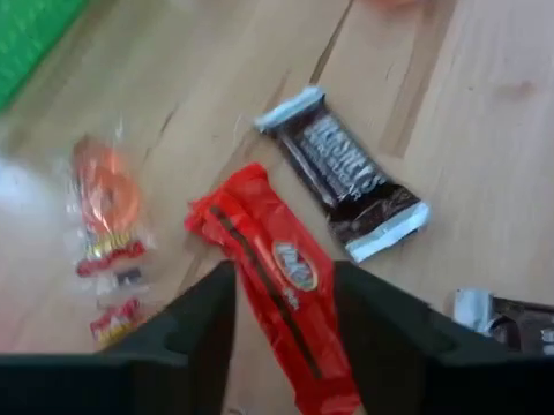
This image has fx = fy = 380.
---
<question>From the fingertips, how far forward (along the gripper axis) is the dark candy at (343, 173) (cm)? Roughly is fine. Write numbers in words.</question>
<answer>four centimetres</answer>
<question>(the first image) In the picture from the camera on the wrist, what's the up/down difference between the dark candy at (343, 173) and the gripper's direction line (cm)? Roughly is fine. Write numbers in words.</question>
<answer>up: two centimetres</answer>
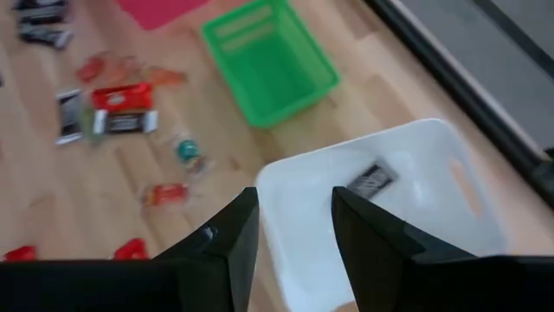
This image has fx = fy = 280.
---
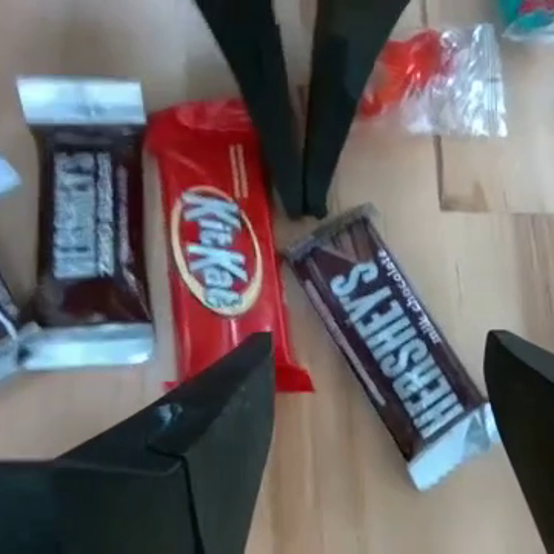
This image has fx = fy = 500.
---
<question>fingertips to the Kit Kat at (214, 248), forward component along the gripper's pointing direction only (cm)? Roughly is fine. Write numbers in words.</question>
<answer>three centimetres</answer>
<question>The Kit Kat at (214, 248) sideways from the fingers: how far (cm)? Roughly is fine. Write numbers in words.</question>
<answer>left: five centimetres</answer>
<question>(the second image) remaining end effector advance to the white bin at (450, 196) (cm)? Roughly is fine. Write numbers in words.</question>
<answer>sixteen centimetres</answer>
